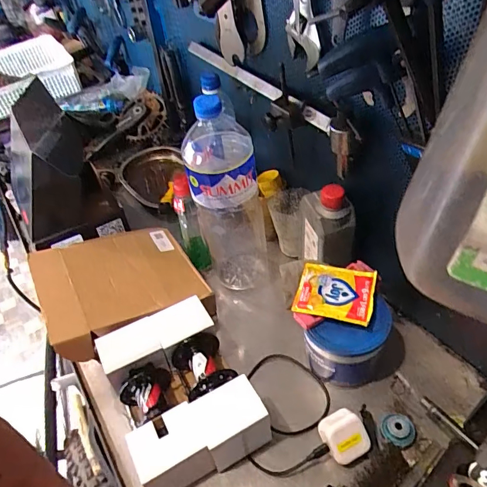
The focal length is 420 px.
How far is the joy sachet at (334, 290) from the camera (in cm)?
52.0
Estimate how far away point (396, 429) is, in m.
0.47
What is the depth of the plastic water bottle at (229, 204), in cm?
58.6
